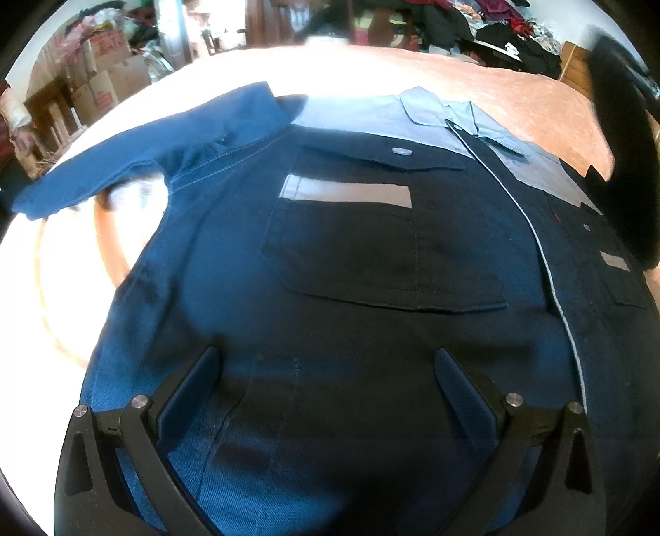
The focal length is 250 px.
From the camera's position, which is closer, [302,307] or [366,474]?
[366,474]

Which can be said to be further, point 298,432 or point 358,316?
point 358,316

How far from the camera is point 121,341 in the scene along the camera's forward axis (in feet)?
0.290

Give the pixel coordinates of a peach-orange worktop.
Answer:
(528, 107)

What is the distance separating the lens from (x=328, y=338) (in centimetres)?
10.2

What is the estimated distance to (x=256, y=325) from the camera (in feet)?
0.340

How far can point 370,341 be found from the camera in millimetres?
103

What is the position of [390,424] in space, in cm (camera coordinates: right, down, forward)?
(2.2, 5.4, 7.8)

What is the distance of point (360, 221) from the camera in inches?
5.68

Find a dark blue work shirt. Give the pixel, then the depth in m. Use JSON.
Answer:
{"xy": [330, 289], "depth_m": 0.117}

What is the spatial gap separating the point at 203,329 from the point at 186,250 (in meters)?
0.049

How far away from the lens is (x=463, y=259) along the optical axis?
0.441 ft

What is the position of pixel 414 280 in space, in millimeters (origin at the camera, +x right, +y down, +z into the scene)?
(43, 3, 124)

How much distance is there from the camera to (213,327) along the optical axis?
3.98 inches

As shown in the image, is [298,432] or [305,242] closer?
[298,432]

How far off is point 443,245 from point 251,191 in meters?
0.125

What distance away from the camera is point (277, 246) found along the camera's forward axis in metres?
0.131

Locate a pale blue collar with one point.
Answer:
[437, 109]

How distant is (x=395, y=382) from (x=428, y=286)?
5.4cm

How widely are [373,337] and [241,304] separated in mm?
60
